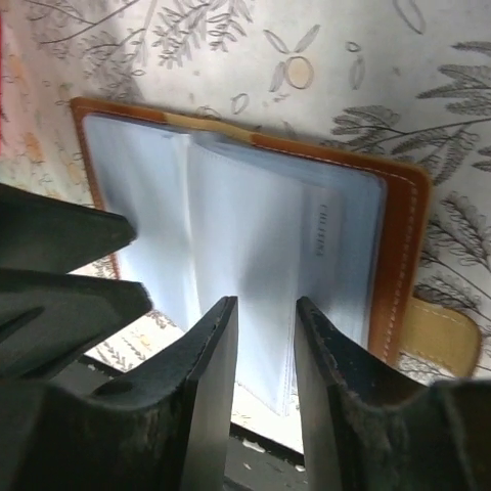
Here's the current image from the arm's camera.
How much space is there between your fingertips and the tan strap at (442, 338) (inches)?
2.2 inches
